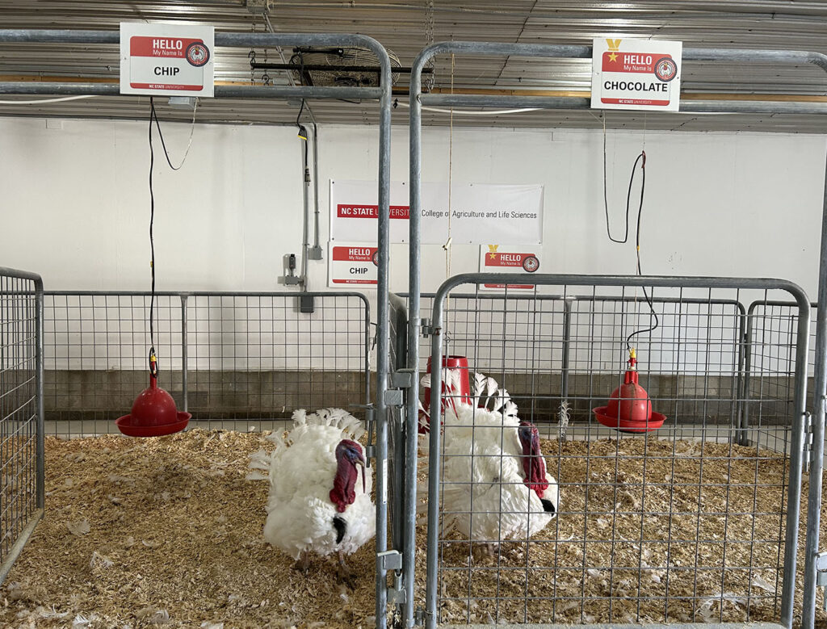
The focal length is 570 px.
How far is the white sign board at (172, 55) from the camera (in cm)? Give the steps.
Edges: (119, 59), (214, 59)
Real size ≈ 33.6 cm
Apparent size = 214 − 119 = 95 px
Distance from the camera = focal length × real size ÷ apparent size = 570 × 33.6 ÷ 95 = 201.6 cm
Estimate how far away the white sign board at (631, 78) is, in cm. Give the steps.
Edges: (591, 74), (680, 74)
Real size ≈ 33.0 cm
Apparent size = 680 − 591 = 89 px
Distance from the camera = focal length × real size ÷ apparent size = 570 × 33.0 ÷ 89 = 211.3 cm
